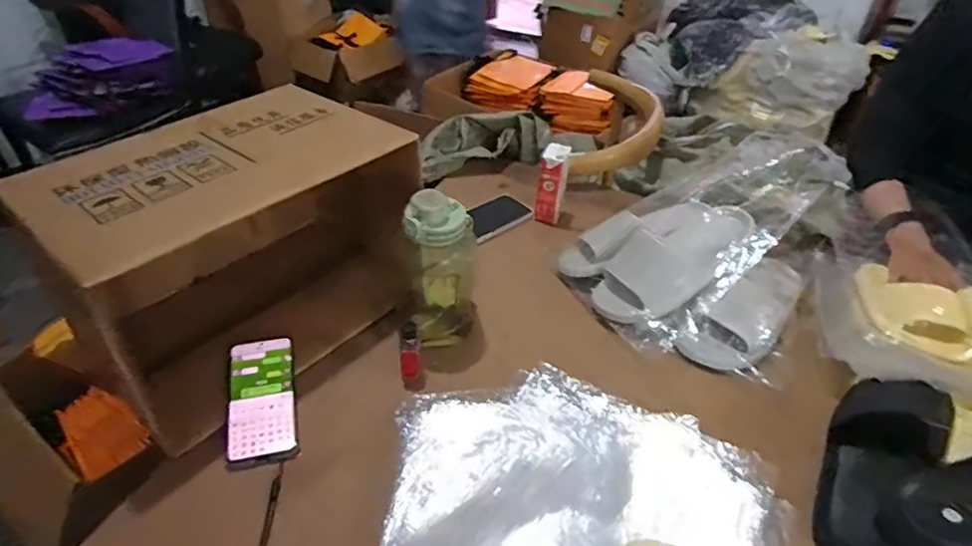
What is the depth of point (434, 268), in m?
0.693
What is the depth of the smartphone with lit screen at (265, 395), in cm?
67.0
